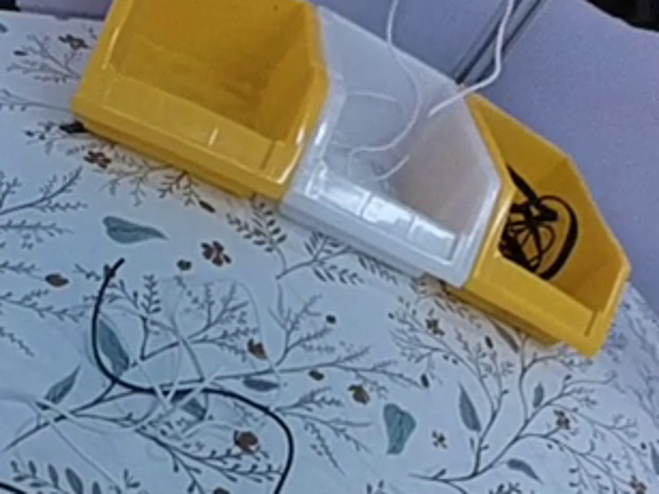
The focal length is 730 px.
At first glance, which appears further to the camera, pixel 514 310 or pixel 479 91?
pixel 479 91

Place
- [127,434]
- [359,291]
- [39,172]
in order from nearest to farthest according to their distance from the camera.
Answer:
[127,434] < [39,172] < [359,291]

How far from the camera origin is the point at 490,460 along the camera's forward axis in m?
0.370

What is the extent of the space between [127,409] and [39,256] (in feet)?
0.269

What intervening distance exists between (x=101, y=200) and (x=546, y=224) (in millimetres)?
309

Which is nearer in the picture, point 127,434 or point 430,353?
point 127,434

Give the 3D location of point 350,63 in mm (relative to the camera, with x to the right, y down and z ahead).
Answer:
(17, -131, 516)

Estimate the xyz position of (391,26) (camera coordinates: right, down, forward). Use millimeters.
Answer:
(69, -229, 744)

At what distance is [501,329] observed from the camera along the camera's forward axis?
476 millimetres

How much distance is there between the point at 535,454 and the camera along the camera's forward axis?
0.399 meters

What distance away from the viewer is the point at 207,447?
0.276 metres

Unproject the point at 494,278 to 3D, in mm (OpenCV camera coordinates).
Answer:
(99, 17, 433)

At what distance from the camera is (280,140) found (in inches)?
15.03

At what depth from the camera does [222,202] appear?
0.402m

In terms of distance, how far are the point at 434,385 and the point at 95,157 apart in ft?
0.717

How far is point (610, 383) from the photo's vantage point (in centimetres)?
52.0

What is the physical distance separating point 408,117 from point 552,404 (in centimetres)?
22.9

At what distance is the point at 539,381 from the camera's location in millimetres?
458

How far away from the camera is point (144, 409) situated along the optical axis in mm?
272

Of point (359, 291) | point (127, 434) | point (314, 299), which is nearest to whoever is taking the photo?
point (127, 434)

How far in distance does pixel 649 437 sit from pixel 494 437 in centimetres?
18.8

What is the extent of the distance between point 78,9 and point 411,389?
37.1cm

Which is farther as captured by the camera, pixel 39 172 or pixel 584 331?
pixel 584 331
